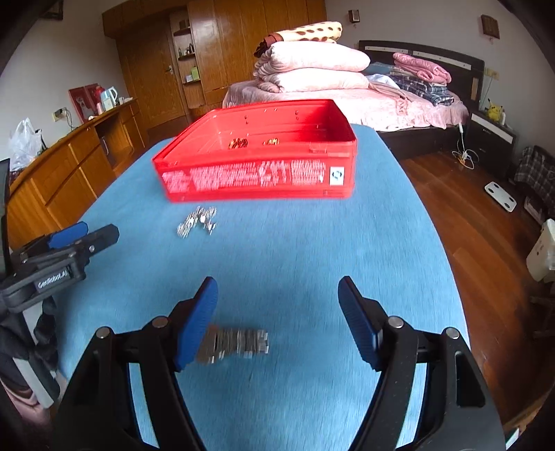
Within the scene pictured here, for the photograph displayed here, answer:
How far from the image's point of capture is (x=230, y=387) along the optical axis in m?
0.111

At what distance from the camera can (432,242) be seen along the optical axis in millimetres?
176

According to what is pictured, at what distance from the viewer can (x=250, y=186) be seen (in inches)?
9.41

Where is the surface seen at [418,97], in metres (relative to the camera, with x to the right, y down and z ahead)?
(1.008, -0.938, 1.076)

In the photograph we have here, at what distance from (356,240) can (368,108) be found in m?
1.079

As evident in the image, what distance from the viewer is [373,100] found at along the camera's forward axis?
0.946 metres

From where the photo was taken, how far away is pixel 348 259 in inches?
6.97

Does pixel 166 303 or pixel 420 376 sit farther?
pixel 166 303

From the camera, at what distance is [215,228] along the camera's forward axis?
22.4 cm

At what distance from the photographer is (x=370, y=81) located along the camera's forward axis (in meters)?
1.145

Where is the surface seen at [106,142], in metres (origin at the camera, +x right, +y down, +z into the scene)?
(-1.317, -0.654, 1.139)

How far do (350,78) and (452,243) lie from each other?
43.02 inches

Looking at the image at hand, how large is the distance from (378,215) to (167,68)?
13.518ft

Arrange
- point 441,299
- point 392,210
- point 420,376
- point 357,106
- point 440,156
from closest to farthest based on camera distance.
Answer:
point 420,376 → point 441,299 → point 392,210 → point 357,106 → point 440,156

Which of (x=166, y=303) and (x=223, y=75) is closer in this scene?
(x=166, y=303)

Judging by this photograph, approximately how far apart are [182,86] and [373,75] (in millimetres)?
2989

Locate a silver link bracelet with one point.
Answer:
[235,345]

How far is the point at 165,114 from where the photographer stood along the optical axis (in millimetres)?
3083
